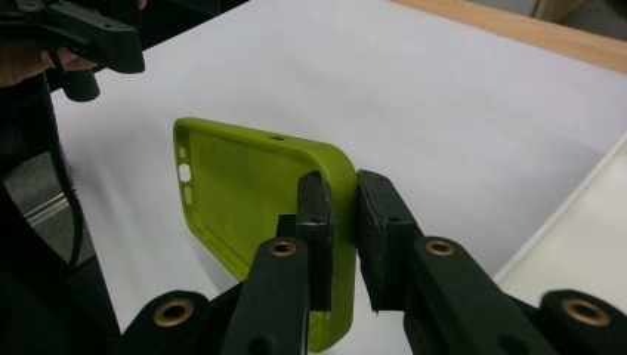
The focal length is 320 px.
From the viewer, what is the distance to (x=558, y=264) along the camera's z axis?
0.708 ft

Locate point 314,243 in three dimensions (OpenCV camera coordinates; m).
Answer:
(0.000, 0.014, 0.069)

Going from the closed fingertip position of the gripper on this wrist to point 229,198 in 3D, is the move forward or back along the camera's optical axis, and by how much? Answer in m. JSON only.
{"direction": "forward", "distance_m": 0.052}

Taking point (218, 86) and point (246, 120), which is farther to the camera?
point (218, 86)

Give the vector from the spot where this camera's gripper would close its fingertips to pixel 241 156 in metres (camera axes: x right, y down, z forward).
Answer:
(-0.040, -0.016, 0.027)

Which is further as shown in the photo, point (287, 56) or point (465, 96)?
point (287, 56)

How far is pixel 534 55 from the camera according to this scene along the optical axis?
1.183 ft

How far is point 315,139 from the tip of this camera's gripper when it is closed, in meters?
0.226

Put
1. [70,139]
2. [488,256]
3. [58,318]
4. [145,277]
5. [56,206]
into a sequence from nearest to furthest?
[488,256] < [145,277] < [58,318] < [70,139] < [56,206]

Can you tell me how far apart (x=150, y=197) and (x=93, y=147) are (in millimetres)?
135

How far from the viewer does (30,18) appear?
15.3cm

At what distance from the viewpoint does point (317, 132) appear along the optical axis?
34.0 centimetres

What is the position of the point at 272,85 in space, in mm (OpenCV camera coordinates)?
(-51, -117, 409)

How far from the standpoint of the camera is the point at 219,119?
1.255 ft

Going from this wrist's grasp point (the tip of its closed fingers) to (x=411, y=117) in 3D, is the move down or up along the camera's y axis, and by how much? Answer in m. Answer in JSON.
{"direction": "up", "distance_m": 0.068}

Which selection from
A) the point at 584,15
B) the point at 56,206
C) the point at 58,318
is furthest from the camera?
the point at 584,15

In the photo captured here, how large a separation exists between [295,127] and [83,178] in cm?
24.1

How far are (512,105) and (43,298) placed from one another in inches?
19.29

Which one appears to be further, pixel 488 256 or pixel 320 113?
pixel 320 113

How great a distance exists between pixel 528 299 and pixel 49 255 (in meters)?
0.591

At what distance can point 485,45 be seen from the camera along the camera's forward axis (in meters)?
0.388

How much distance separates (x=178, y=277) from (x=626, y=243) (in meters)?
0.326

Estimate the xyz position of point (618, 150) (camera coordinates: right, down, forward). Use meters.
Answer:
(0.237, -0.021, 0.248)

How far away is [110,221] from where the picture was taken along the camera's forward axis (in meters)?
0.309

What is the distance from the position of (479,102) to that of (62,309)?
0.464 m

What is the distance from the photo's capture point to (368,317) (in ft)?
0.709

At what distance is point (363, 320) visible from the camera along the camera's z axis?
21.6 cm
